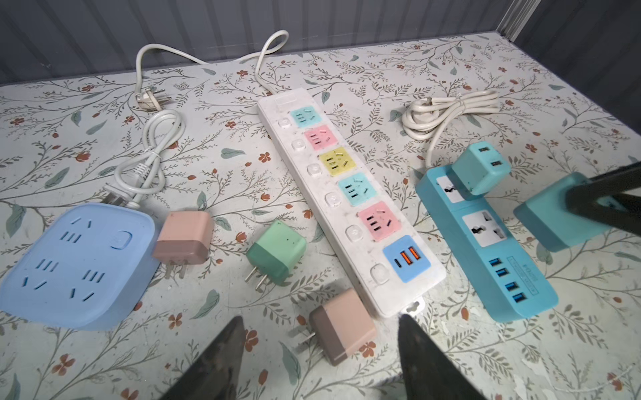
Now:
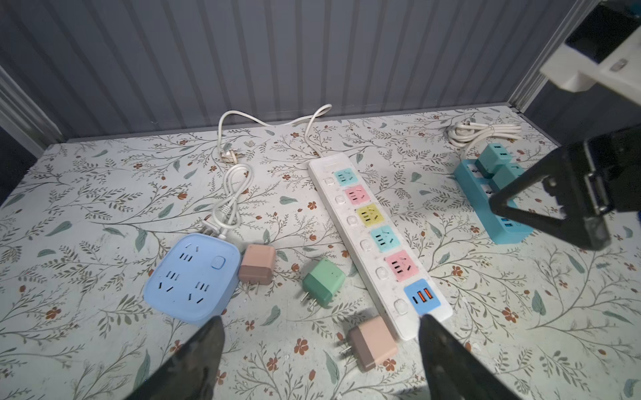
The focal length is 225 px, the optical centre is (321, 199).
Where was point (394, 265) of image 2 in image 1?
[369, 221]
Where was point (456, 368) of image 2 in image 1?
on the gripper
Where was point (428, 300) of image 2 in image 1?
[414, 262]
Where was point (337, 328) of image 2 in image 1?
[298, 309]
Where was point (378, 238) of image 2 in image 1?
[348, 189]
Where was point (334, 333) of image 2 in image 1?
[293, 316]
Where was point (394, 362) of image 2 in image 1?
[373, 345]
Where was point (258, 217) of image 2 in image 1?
[191, 177]
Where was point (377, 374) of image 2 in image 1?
[352, 363]
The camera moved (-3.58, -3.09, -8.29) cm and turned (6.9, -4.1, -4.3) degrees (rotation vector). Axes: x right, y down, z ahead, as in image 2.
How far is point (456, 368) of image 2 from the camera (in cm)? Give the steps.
Same point in image 1: it moves with the camera, so can't triangulate
Depth by eye ~ 6.8 cm
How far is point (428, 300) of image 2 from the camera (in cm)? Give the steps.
Same point in image 1: (414, 262)
Lens distortion: small, but non-square pixels can throw off triangulation
Depth by eye ~ 27.9 cm
